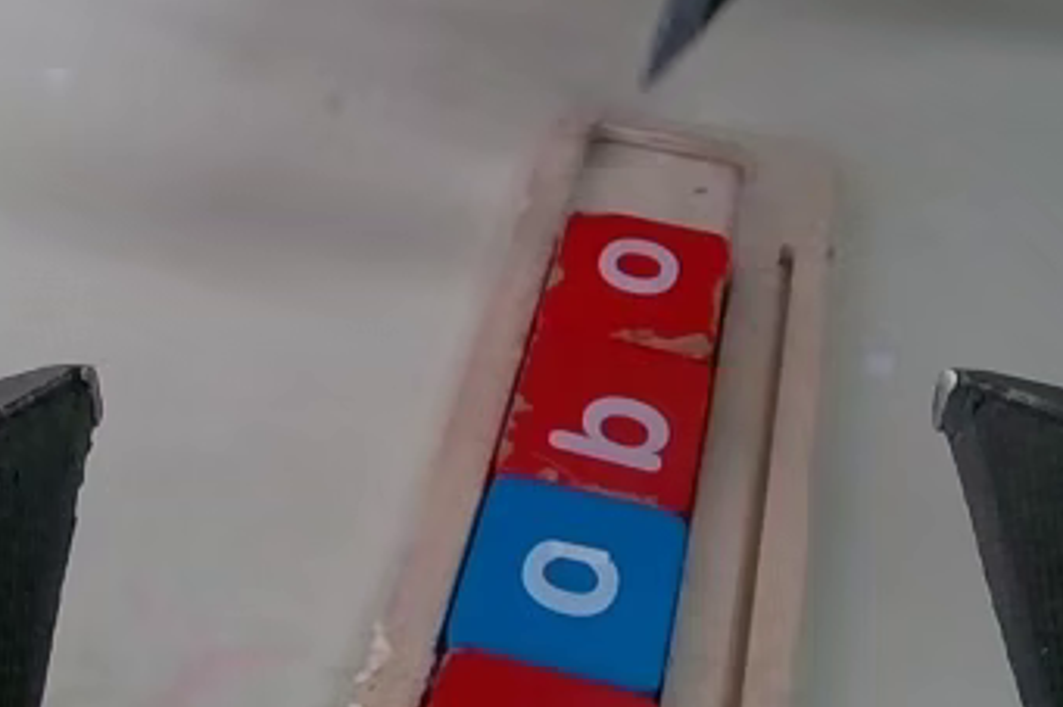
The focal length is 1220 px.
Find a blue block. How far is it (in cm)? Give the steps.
Position in the image: (572, 574)
Edge pixels: (470, 557), (676, 607)
Span in the image = sqrt((676 - 470)^2 + (607 - 557)^2) = 212 px
Actual span: about 3.0 cm
Distance from the camera = focal length * actual span / span in the image = 1220 * 3.0 / 212 = 17.3 cm
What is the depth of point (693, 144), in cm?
24.9
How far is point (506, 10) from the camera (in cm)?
28.1
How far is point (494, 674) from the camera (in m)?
0.167
